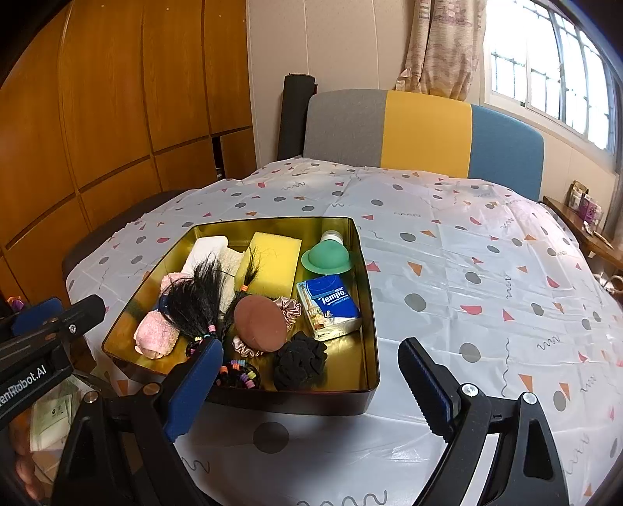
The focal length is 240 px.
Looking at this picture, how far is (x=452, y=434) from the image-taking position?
53 mm

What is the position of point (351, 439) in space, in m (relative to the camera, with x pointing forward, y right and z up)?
(0.162, 0.035, -0.139)

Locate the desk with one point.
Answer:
(584, 235)

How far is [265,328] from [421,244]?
321mm

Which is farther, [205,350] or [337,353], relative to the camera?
[337,353]

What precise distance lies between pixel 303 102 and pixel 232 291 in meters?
1.162

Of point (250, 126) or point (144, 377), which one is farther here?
point (250, 126)

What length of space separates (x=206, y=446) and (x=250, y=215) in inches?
17.76

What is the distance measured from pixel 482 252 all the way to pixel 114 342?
593 millimetres

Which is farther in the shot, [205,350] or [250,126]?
[250,126]

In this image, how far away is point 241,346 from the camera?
0.730ft

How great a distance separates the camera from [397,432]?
16.2 cm

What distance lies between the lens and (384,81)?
2.927 feet

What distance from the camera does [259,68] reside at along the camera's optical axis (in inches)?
42.38

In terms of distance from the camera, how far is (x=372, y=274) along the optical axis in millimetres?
330

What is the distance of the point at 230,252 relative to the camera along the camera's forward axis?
1.048 feet

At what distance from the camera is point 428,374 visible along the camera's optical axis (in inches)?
3.04

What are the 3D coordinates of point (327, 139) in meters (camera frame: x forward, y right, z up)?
(0.972, 0.081, 0.603)
